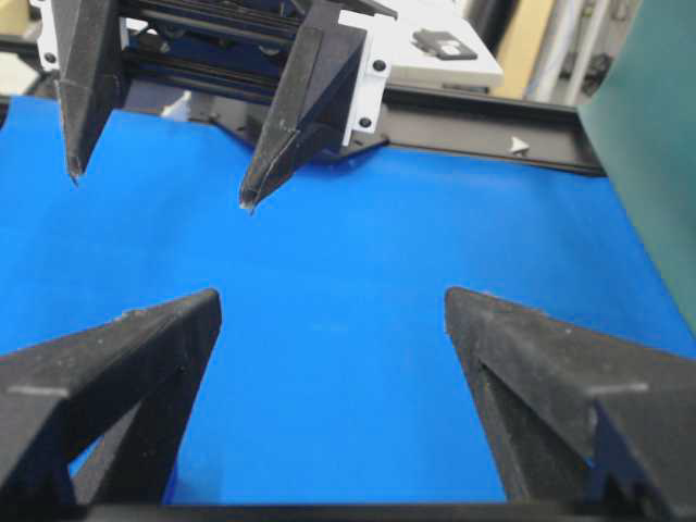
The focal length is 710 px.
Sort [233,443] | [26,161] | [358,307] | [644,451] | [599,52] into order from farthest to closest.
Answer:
[599,52]
[26,161]
[358,307]
[233,443]
[644,451]

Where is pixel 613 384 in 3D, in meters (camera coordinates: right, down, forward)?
(0.035, 0.015, 0.091)

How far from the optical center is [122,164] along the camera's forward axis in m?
0.694

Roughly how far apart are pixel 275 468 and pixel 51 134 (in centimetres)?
45.1

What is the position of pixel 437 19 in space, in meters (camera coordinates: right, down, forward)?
(0.173, -0.460, 1.295)

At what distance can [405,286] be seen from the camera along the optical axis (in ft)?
2.014

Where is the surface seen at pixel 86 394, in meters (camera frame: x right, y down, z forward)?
(-0.033, 0.016, 0.090)

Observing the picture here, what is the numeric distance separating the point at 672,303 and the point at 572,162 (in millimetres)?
237

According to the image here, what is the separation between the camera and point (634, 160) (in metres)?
0.769

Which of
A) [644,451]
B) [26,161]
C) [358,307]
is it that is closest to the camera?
[644,451]

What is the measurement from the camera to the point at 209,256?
608 millimetres

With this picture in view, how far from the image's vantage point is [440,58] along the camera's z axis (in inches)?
44.88

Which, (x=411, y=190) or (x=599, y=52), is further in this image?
(x=599, y=52)

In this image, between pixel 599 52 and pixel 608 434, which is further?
pixel 599 52

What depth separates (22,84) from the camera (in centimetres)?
83.6

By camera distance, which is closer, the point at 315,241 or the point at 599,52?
the point at 315,241

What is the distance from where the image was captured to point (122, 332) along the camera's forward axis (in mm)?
116

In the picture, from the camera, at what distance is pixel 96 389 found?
0.093m

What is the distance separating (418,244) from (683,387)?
1.888 ft

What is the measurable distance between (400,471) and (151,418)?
1.193 ft

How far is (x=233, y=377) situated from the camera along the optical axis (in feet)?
1.661

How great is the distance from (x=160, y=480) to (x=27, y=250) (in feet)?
1.669

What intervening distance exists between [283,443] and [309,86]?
0.294 m
